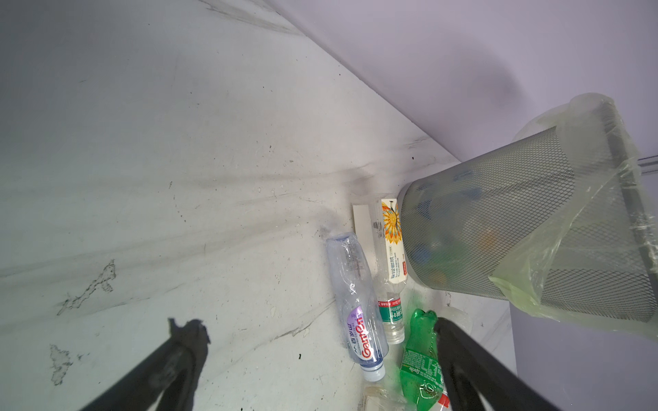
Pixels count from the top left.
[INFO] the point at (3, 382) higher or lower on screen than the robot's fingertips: lower
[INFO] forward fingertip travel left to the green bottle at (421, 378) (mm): 131
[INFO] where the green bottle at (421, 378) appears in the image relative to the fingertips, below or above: below
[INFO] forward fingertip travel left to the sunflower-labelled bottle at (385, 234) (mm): 215
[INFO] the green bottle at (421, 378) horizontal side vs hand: right
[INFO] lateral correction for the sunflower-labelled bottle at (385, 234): right
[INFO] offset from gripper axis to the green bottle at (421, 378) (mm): right 144 / down 285
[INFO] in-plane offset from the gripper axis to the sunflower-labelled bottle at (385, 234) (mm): right 88 / down 102
